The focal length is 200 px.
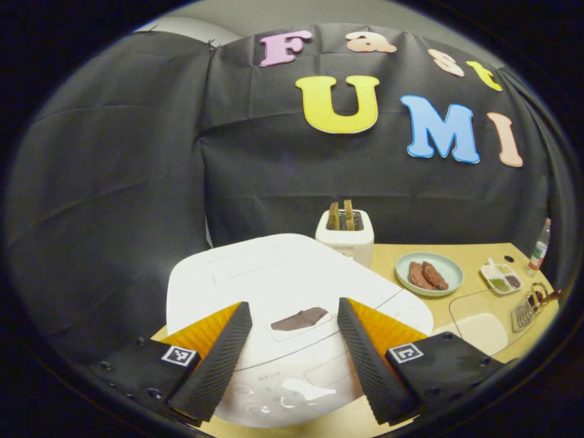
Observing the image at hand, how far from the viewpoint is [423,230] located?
0.68 metres

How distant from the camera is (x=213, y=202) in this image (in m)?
0.95

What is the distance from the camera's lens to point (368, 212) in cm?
73.9

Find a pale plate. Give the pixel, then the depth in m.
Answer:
(429, 274), 0.411 m

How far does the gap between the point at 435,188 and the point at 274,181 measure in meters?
0.68

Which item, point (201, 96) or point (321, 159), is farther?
point (201, 96)

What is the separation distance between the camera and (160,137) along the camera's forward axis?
0.66 meters

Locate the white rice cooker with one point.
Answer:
(278,285)

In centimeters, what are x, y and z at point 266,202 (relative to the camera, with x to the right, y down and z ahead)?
(-11.3, -8.2, 86.1)

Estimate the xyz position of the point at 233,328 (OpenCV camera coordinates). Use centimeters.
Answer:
(-3.8, 7.9, 10.2)

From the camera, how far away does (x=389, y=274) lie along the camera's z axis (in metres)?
0.52

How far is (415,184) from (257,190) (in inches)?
26.59

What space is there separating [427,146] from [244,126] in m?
0.80

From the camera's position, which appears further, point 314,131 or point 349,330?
point 314,131

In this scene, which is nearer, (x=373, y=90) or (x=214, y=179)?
(x=373, y=90)

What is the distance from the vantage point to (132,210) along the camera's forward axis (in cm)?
58.9

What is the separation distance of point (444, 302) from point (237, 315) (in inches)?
18.61

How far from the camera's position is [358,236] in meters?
0.44

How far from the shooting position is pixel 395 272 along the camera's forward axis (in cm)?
51.2
